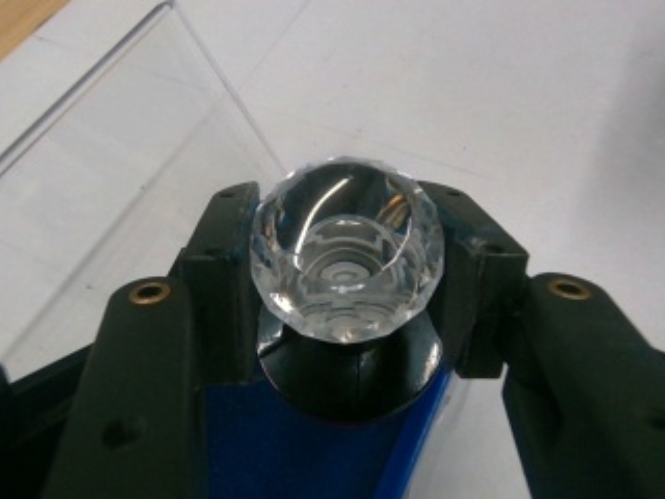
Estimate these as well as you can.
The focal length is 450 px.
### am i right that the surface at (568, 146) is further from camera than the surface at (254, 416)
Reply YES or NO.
YES

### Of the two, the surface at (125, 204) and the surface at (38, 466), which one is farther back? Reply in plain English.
The surface at (125, 204).

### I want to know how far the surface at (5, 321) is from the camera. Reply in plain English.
18.4 cm from the camera.

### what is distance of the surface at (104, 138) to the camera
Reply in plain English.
Roughly 23.2 cm from the viewpoint.

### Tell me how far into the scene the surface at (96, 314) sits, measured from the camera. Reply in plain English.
Approximately 18.4 cm.

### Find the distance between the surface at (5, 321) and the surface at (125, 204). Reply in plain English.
Straight line: 7.0 cm.

